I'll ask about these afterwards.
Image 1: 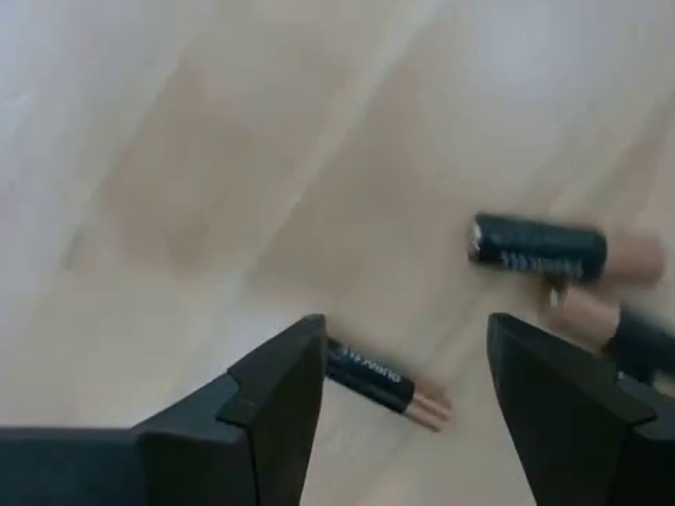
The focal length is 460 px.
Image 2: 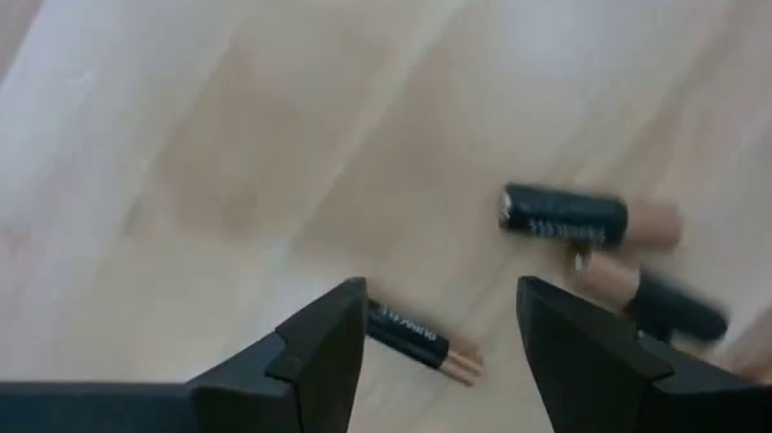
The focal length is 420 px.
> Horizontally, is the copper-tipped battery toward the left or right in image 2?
Right.
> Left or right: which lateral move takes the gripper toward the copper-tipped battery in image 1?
Right.
